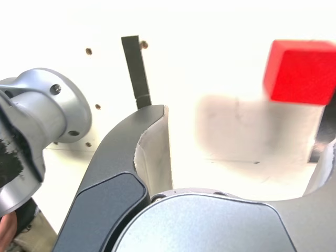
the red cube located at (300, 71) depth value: 5.7in
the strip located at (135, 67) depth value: 8.5in
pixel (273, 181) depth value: 9.9in
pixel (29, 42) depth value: 9.1in
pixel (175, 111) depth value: 9.1in
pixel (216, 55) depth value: 7.5in
